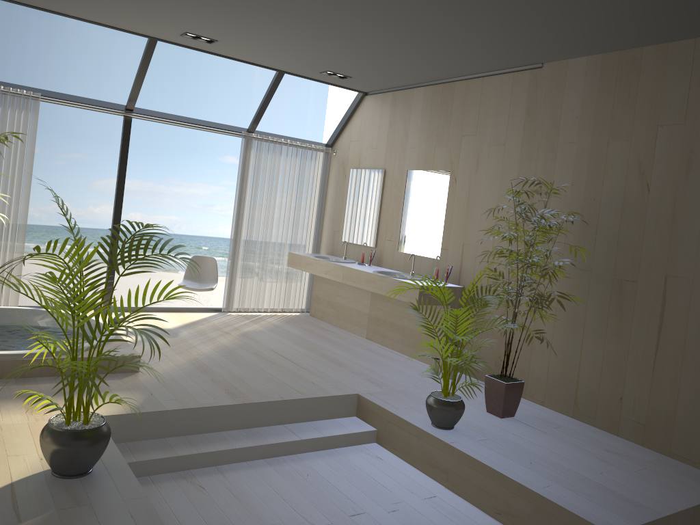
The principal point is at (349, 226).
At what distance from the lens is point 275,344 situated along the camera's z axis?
5746 mm

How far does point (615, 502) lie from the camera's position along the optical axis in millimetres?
3141

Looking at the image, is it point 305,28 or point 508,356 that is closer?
point 508,356

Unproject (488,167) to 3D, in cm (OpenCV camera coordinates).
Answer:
(125, -53, 544)

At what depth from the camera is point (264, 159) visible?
279 inches

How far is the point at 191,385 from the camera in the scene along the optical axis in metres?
4.24

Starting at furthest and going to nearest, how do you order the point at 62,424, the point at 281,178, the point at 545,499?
the point at 281,178
the point at 545,499
the point at 62,424

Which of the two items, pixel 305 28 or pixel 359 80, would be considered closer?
pixel 305 28

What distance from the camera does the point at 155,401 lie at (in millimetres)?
3825

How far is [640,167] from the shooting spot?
4.26 meters

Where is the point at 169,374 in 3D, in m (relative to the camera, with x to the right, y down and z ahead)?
(-1.31, 1.08, 4.41)

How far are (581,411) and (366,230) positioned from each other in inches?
123

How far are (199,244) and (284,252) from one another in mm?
10198

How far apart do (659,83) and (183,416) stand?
3879 mm

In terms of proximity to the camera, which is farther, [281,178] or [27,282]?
[27,282]

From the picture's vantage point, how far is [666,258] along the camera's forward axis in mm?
4055

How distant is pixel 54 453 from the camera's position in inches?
104

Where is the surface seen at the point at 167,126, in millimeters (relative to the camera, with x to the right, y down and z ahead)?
(-4956, -2694, 16401)

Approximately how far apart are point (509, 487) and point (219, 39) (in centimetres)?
435

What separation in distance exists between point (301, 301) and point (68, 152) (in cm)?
1061

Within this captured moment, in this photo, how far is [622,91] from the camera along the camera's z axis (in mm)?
4426

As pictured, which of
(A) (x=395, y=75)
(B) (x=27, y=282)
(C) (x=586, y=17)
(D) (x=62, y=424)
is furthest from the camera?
(B) (x=27, y=282)

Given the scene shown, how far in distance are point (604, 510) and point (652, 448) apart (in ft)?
4.07
